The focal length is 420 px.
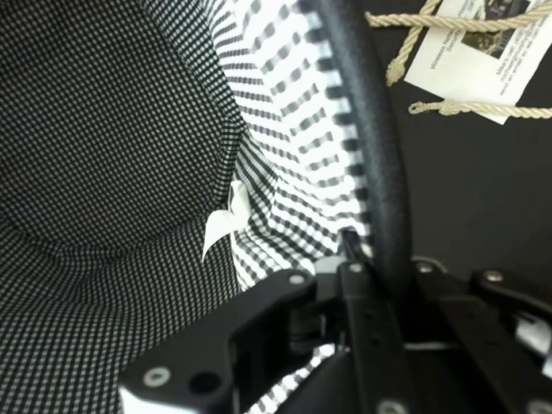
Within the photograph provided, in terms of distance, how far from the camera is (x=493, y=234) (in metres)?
0.541

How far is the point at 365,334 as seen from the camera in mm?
91

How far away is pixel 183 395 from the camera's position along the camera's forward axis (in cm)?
8.3

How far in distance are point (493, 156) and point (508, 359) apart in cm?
49.5

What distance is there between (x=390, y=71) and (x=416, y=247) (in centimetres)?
22.9

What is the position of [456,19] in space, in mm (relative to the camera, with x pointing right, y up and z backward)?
(202, 211, -471)

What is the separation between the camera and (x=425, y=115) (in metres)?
0.510

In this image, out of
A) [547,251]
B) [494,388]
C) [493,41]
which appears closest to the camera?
[494,388]

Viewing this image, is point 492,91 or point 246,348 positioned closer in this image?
point 246,348

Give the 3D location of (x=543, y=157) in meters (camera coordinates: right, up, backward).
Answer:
(0.326, 0.061, -0.509)

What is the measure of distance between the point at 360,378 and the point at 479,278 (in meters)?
0.062

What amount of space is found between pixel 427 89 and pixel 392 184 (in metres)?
0.437

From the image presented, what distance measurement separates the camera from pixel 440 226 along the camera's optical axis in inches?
21.50

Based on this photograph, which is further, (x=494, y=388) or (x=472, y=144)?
(x=472, y=144)

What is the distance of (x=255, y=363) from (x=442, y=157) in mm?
479

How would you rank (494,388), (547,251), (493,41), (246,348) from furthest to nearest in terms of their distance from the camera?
(547,251)
(493,41)
(246,348)
(494,388)

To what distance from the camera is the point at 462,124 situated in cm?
50.8

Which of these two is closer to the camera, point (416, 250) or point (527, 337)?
point (527, 337)

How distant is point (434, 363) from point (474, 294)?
3.5 centimetres

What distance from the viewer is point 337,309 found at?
119 mm

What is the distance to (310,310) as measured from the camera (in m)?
0.119

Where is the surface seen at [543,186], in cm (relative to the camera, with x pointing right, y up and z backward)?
(33.2, 2.6, -51.8)

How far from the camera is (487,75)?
48.9 centimetres
